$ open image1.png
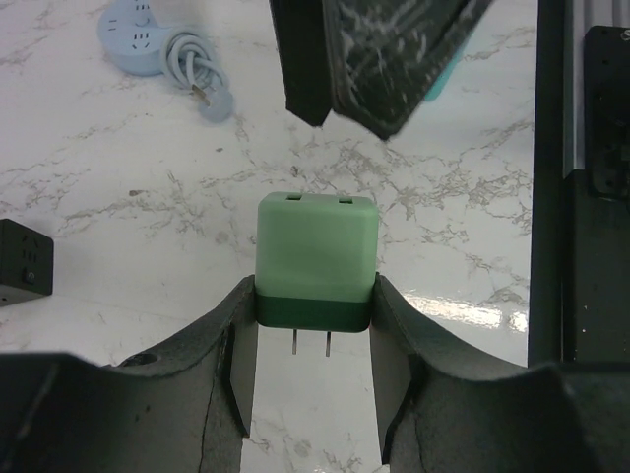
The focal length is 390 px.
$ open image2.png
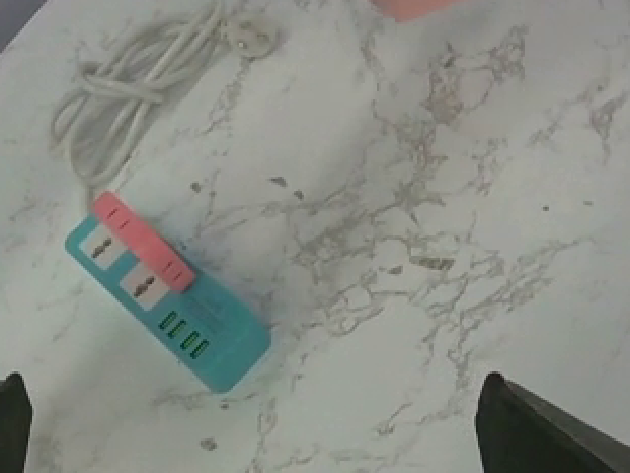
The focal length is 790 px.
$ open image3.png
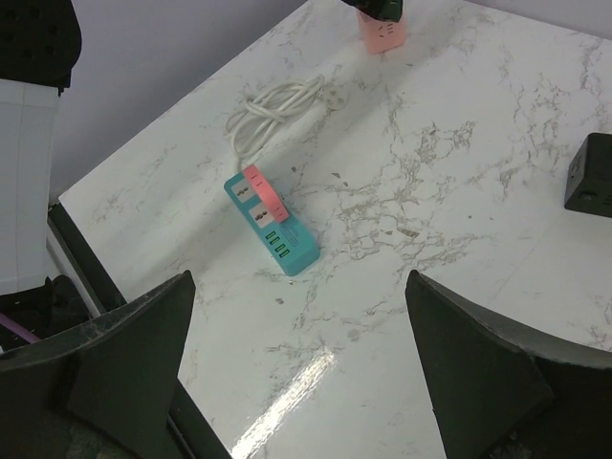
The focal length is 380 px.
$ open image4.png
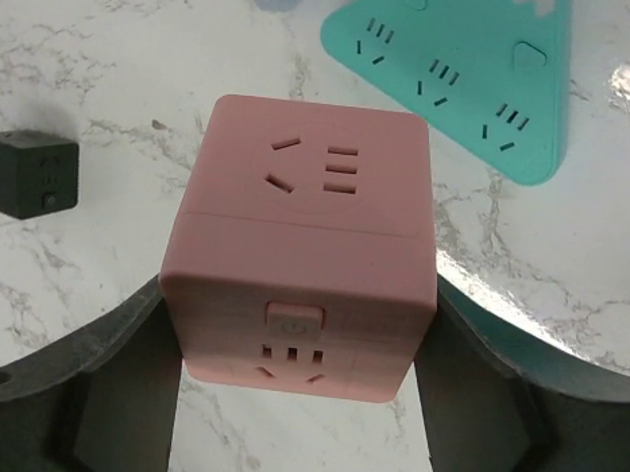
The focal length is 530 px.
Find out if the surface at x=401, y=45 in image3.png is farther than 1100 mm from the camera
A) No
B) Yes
A
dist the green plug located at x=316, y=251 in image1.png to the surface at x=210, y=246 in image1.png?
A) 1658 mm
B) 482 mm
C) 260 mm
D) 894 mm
C
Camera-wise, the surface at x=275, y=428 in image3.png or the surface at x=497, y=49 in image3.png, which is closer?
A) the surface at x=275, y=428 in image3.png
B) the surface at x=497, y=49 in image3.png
A
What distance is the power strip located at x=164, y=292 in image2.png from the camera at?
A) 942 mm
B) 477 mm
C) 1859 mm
B
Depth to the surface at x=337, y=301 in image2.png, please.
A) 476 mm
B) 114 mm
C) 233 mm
A
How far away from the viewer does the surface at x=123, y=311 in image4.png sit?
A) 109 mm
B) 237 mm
A
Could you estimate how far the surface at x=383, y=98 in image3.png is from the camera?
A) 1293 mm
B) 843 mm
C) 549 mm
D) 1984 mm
C
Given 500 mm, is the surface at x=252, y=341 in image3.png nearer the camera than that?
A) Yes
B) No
A
